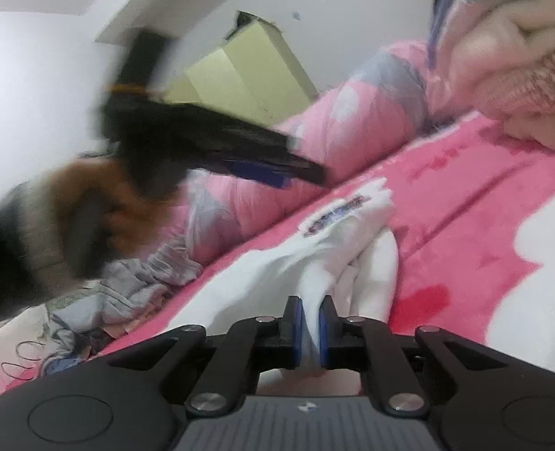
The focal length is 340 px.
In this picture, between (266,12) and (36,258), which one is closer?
(36,258)

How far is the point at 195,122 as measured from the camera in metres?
0.214

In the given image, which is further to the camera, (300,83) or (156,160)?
(300,83)

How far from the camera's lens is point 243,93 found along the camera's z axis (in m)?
2.466

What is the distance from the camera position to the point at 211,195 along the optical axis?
2.977 ft

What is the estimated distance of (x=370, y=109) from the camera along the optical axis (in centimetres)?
79.7

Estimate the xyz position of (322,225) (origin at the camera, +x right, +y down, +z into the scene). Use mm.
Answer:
(82, -1, 614)

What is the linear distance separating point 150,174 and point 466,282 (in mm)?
229

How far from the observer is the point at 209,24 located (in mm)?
2773

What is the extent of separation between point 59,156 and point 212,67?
1390 millimetres

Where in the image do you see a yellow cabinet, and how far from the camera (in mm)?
(246,75), 2420 mm

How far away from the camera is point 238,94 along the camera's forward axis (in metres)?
2.473

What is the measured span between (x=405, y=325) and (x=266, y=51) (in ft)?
8.342

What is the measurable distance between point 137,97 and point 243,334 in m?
0.192

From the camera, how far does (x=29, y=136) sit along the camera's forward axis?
155.7 centimetres

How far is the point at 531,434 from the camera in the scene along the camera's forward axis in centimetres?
3.7

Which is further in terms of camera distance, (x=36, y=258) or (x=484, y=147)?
(x=484, y=147)

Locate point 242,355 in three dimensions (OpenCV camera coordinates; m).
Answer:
(-0.009, 0.030, 0.074)
